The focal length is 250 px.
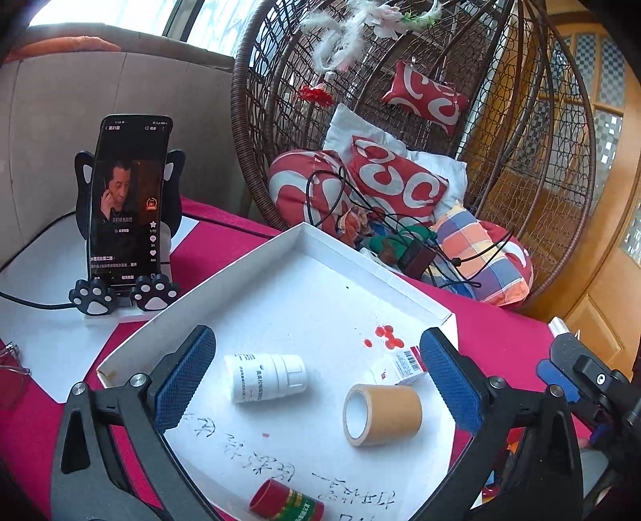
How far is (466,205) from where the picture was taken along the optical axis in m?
0.813

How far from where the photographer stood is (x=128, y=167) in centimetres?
15.3

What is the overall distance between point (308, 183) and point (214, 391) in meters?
0.320

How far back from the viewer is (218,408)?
0.497 feet

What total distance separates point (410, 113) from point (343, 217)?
2.342 ft

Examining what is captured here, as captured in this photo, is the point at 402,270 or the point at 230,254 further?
the point at 402,270

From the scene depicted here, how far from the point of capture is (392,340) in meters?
0.275

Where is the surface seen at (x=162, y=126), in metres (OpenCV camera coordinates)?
(-0.140, -0.123, 0.165)

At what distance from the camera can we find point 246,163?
1.128 feet

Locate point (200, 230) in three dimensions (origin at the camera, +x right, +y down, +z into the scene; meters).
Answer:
(-0.157, -0.043, 0.306)

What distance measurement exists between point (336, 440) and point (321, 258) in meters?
0.235

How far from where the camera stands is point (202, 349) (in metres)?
0.094

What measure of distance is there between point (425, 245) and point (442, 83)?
2.457 ft

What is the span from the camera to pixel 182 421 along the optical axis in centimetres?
13.1

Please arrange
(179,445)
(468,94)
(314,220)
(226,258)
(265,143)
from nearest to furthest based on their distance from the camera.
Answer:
(179,445)
(226,258)
(314,220)
(265,143)
(468,94)

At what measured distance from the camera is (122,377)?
119mm

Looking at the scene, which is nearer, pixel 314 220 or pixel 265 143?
pixel 314 220

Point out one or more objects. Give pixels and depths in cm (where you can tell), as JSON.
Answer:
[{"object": "shallow white tray", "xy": [257, 265], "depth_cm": 26.6}, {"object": "wicker hanging chair", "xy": [521, 140]}, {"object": "phone", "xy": [128, 200], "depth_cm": 15.9}, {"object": "white pill bottle", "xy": [267, 378], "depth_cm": 15.7}]
